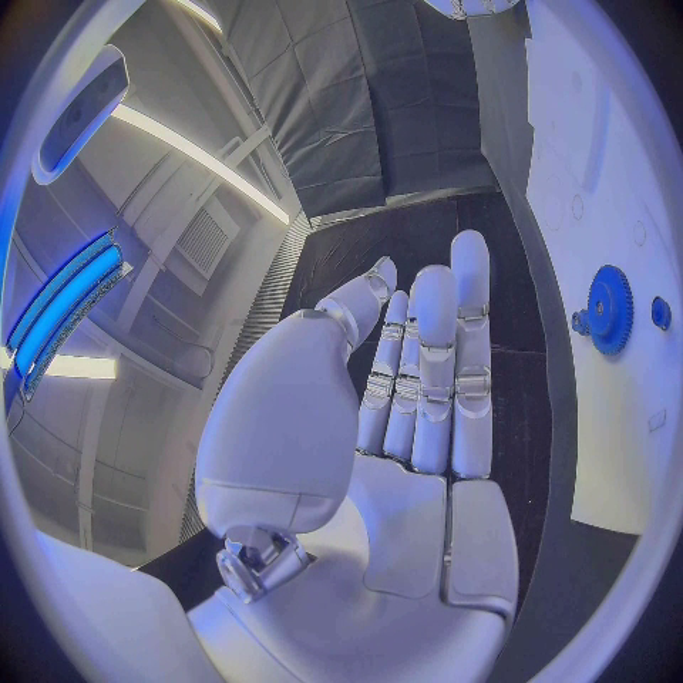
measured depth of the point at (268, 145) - 6.8 ft
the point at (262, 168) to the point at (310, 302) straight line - 7.0 ft
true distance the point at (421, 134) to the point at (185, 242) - 6.9 ft
